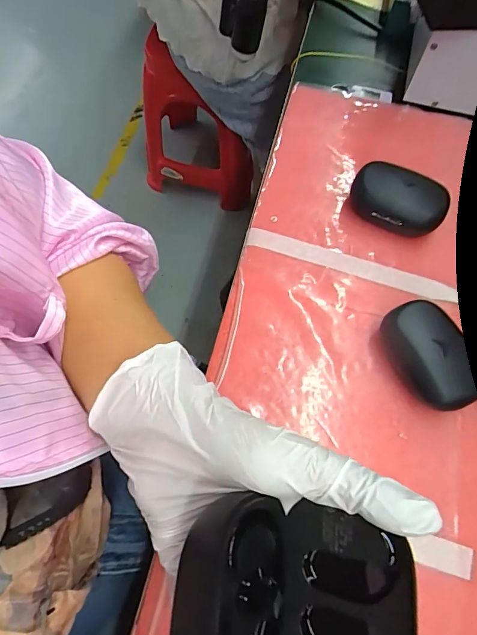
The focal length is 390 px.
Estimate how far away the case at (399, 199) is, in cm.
36.4
